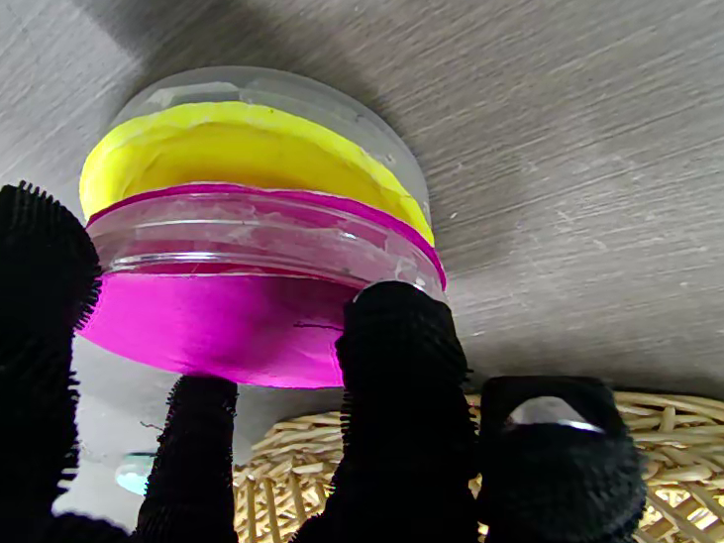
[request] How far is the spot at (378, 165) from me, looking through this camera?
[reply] 11.2 cm
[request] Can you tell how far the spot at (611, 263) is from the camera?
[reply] 15.6 cm
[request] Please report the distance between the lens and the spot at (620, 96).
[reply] 11.3 cm
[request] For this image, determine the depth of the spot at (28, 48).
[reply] 11.5 cm
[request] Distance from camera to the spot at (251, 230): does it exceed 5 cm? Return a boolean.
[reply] true
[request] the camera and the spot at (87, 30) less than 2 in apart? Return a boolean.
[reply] false
